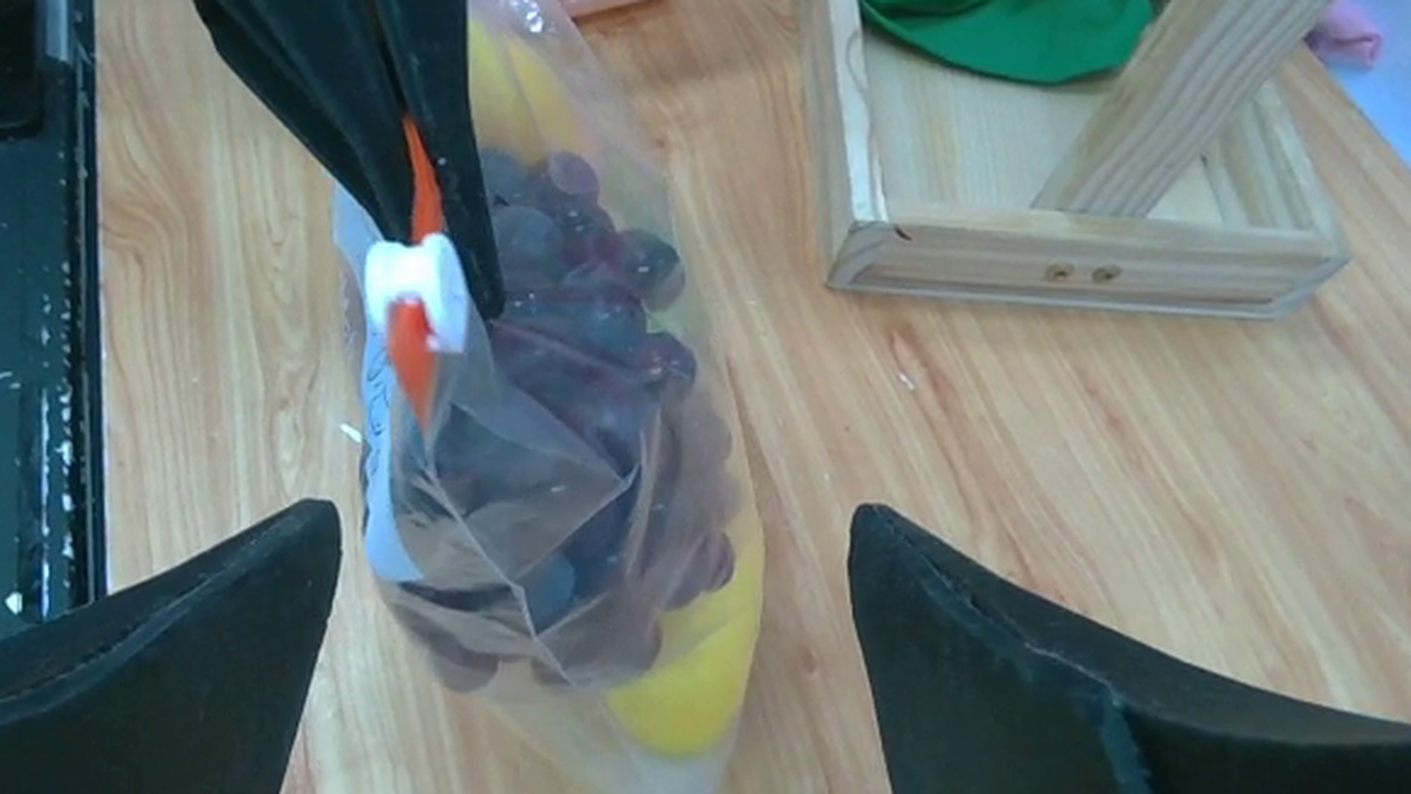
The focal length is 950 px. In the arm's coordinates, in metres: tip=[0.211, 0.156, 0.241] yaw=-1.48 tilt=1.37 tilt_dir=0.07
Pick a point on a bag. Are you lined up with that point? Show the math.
Bag: at (567, 532)
Where the gripper would land if lowered straight down: (541, 747)
Gap right in the image ≈ -0.003 m
Gap up in the image ≈ 0.009 m
Image right, in the arm's axes = (cos(yaw), sin(yaw)) = (cos(-1.48), sin(-1.48)) = (0.091, -0.996)
Image up, in the arm's axes = (-sin(yaw), cos(yaw)) = (0.996, 0.091)
Move = gap right × image right + gap up × image up = -0.003 × (0.091, -0.996) + 0.009 × (0.996, 0.091) = (0.009, 0.004) m
Target = tip + move = (0.211, 0.156) + (0.009, 0.004) = (0.220, 0.160) m
Length of the move = √(0.009² + 0.004²) = 0.010 m
Lined up (within 0.02 m)? 0.010 < 0.02, so yes
